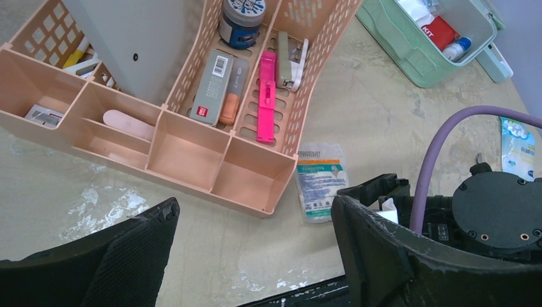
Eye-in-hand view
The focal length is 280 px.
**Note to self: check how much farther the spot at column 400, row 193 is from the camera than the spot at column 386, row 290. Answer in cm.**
22.1 centimetres

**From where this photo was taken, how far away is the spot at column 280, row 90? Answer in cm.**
45.9 centimetres

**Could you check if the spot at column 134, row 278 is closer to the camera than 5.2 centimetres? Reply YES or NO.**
NO

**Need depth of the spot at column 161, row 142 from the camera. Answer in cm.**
33.9 centimetres

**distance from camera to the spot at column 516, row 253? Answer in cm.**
19.6 centimetres

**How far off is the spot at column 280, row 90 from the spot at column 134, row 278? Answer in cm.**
39.4 centimetres

